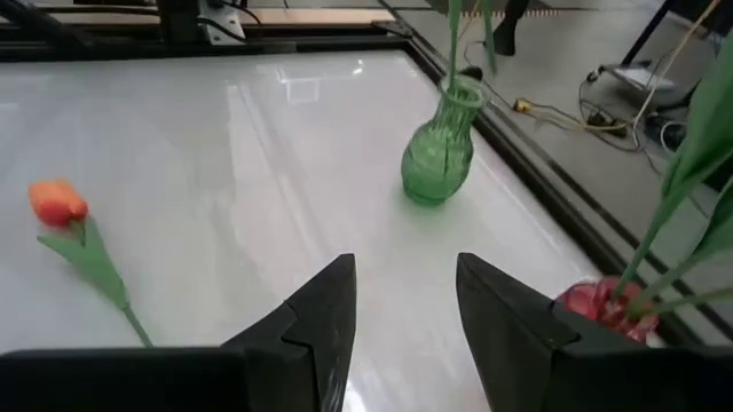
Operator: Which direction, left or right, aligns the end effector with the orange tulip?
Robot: Left
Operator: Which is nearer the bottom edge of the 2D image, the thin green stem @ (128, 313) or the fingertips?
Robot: The thin green stem @ (128, 313)
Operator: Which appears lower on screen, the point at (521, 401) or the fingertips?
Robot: The point at (521, 401)
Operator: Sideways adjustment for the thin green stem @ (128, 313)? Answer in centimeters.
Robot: Left: 20.3 centimetres
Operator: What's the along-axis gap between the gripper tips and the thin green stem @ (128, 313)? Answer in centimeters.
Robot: 14.6 centimetres
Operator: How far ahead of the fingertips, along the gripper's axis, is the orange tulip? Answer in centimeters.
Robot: 19.6 centimetres
